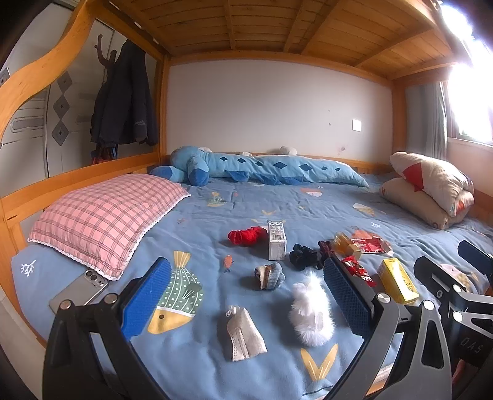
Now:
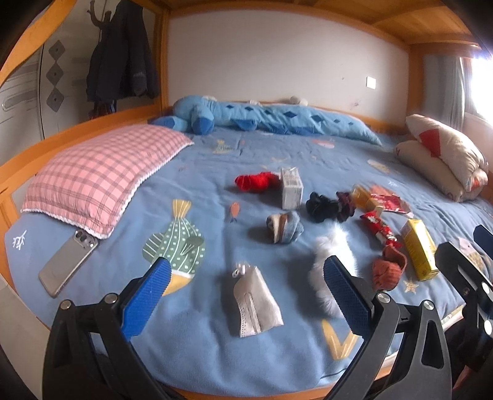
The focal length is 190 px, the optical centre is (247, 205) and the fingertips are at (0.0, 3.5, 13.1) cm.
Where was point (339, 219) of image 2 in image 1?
[319, 267]
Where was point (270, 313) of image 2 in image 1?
[256, 343]
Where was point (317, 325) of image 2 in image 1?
[296, 352]
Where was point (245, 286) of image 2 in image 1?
[236, 322]
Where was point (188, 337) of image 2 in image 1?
[191, 362]
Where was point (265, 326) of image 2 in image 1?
[252, 353]
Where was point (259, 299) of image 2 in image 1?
[247, 333]
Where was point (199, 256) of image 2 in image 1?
[198, 299]
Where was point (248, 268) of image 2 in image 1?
[238, 309]
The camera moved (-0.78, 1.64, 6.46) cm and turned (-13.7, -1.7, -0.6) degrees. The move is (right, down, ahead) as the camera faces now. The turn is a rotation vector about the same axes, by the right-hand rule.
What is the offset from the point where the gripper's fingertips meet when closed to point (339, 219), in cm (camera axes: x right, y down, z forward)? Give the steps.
Match in image 1: (319, 267)
Lens distortion: too large to triangulate
Depth ≈ 33.4 cm
Right of the camera ≈ 17.6 cm
Down from the camera ≈ 2.7 cm
Offset = (right, down, depth) - fingertips = (17.6, 2.7, 33.4) - (0.0, 3.5, 13.1) = (17.6, -0.8, 20.3) cm
Between the fingers? no
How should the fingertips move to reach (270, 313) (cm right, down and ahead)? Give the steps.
Match in image 1: (256, 343)
Lens distortion: too large to triangulate
Depth ≈ 17.8 cm
Right of the camera ≈ 2.4 cm
Down from the camera ≈ 11.5 cm
Offset = (right, down, depth) - fingertips = (2.4, 11.5, 17.8) - (0.0, 3.5, 13.1) = (2.4, 8.0, 4.7) cm
Between the fingers? no
